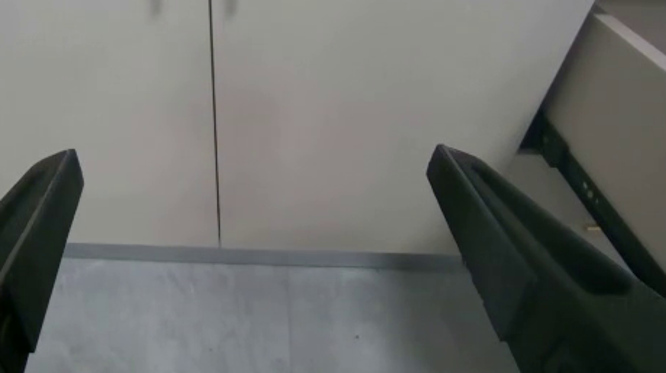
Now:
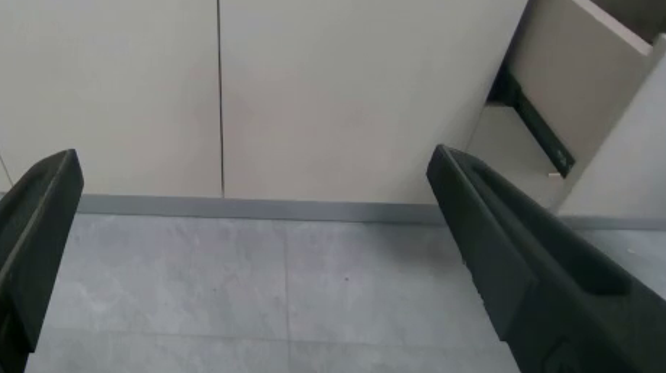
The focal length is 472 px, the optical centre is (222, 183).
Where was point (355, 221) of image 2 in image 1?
[367, 267]
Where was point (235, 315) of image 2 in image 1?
out of view
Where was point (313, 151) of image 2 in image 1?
[320, 200]
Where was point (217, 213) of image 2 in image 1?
[214, 258]
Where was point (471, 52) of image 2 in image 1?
[504, 98]
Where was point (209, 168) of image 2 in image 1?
[204, 217]
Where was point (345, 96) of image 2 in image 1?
[357, 143]
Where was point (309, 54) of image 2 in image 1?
[317, 99]
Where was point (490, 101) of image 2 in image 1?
[522, 149]
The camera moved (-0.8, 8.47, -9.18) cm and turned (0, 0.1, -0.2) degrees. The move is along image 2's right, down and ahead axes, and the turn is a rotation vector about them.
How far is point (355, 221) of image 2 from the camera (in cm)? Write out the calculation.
In image 1: (367, 267)
Lens distortion: small
With the camera's turn undone = (367, 267) rotated by (0, -0.1, 0.2) degrees = (366, 267)
Disparity in y = 267 - 221 = 46 px
Pixels from centre = 267 - 183 = 84 px
Depth = (focal length * move down - pixels from centre * move ahead) / disparity = (472 * 8.47 - 84 * (-9.18)) / 46 = (3997.84 - (-771.12)) / 46 = 4768.96 / 46 = 103.7 cm
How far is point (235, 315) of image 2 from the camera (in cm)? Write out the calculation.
In image 1: out of view, so can't triangulate
Estimated depth ~ 86.4 cm
